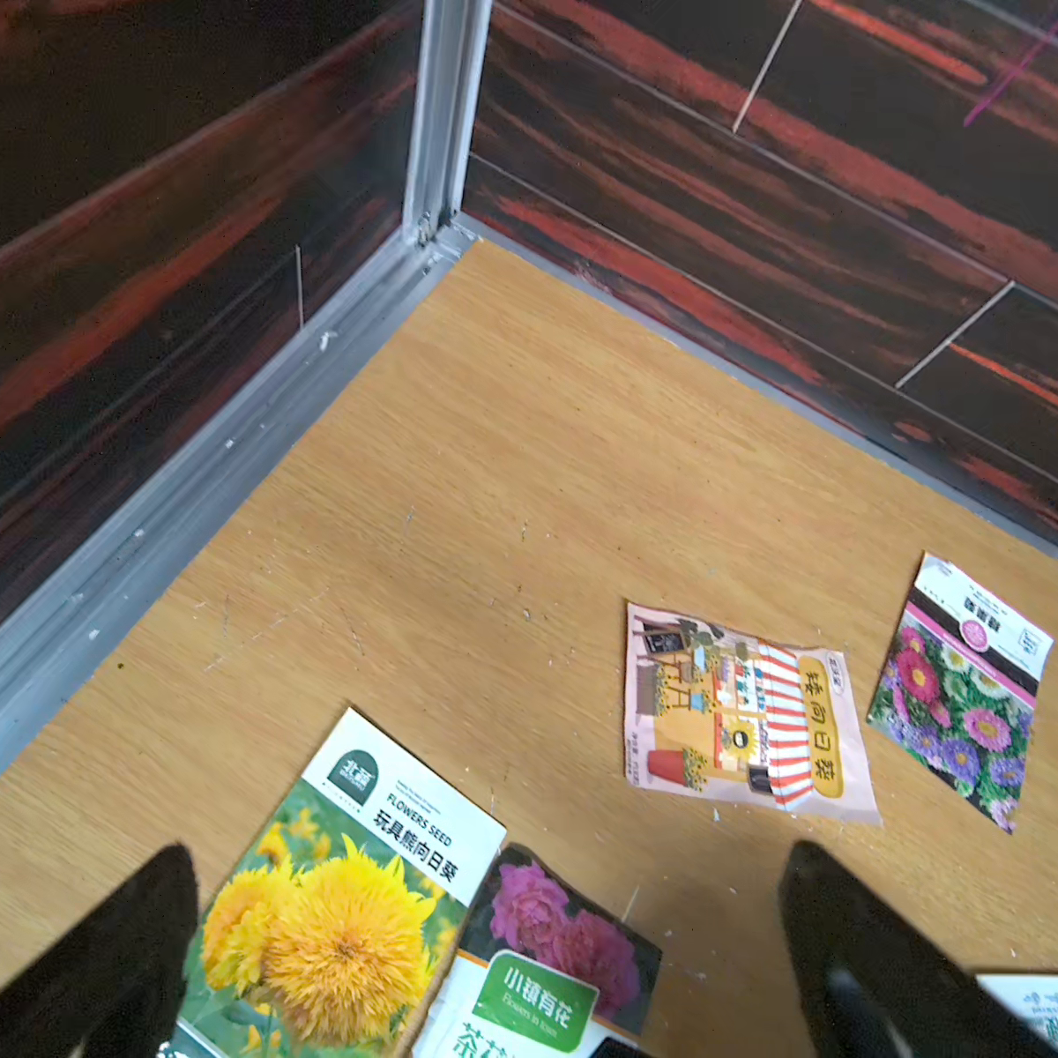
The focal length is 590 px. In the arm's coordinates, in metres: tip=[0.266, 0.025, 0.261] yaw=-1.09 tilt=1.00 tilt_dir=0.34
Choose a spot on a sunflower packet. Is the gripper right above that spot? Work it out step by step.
Sunflower packet: at (335, 916)
Going straight down, the gripper lands at: (367, 890)
Error right in the picture ≈ -0.016 m
Error up in the picture ≈ -0.011 m
Picture right, in the arm's axes = (cos(yaw), sin(yaw)) = (cos(-1.09), sin(-1.09)) = (0.462, -0.887)
Picture up, in the arm's axes = (-sin(yaw), cos(yaw)) = (0.887, 0.462)
Move = error right × picture right + error up × picture up = -0.016 × (0.462, -0.887) + (-0.011) × (0.887, 0.462) = (-0.017, 0.009) m
Goal = tip + move = (0.266, 0.025) + (-0.017, 0.009) = (0.249, 0.034) m
Length of the move = √((-0.017)² + 0.009²) = 0.019 m
Lined up (within 0.02 m)? 0.019 < 0.02, so yes
